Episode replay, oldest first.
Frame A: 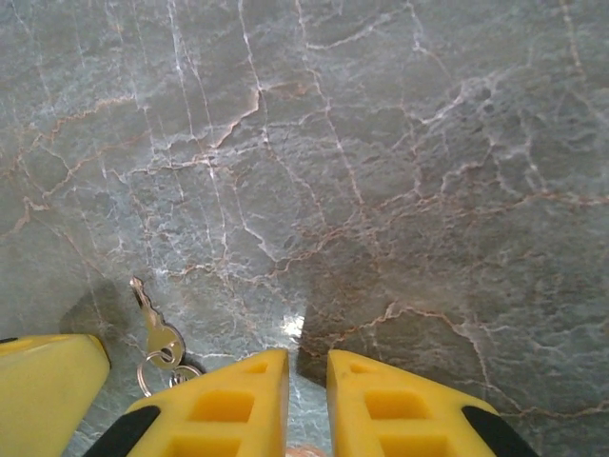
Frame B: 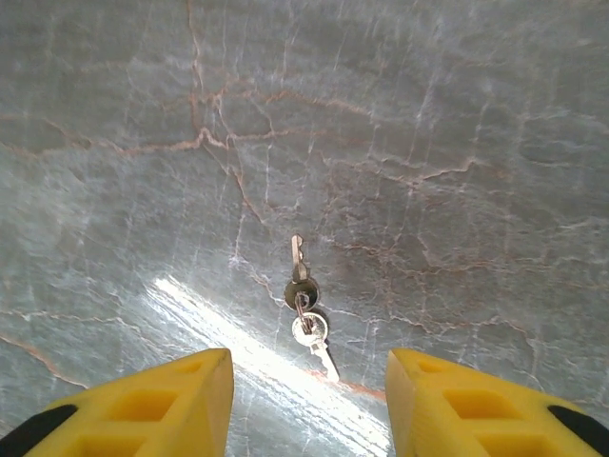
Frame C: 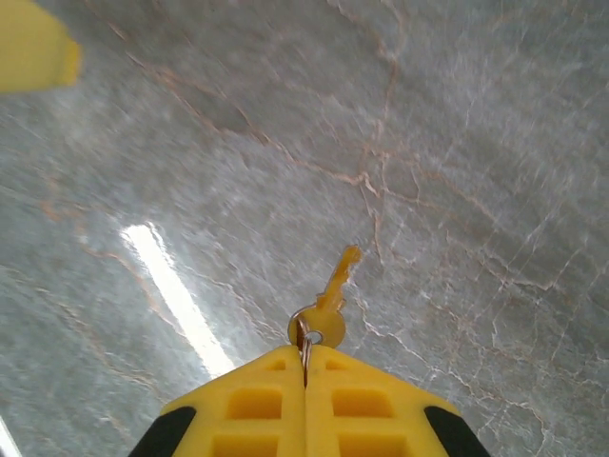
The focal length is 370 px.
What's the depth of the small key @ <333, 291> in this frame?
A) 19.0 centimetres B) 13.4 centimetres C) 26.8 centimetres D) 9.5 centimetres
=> A) 19.0 centimetres
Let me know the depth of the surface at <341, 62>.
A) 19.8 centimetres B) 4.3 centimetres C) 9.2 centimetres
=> A) 19.8 centimetres
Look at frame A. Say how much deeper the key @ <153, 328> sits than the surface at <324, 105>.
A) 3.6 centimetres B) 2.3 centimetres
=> A) 3.6 centimetres
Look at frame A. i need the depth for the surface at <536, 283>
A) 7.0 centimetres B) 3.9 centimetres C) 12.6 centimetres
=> A) 7.0 centimetres
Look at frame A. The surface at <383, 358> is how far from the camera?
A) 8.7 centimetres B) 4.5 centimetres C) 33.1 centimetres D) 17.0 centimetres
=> A) 8.7 centimetres
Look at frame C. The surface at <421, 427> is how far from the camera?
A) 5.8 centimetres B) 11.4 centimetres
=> A) 5.8 centimetres
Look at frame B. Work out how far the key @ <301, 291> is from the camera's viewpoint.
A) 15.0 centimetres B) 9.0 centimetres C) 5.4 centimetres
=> A) 15.0 centimetres
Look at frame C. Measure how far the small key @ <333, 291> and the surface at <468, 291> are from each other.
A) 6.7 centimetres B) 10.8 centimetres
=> A) 6.7 centimetres
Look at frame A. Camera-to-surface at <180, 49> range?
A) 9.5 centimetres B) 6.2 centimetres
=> A) 9.5 centimetres
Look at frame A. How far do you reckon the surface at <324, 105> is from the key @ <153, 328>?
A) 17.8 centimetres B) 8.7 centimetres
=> B) 8.7 centimetres
